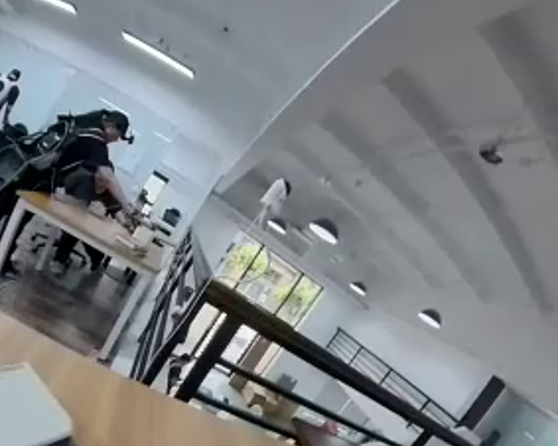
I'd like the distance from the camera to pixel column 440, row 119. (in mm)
3364
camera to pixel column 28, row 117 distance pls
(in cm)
423.5
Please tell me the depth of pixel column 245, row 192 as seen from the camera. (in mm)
7719
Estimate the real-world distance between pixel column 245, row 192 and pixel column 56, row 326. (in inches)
245.5
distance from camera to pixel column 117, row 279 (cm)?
356.0
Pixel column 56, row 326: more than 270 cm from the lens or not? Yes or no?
no
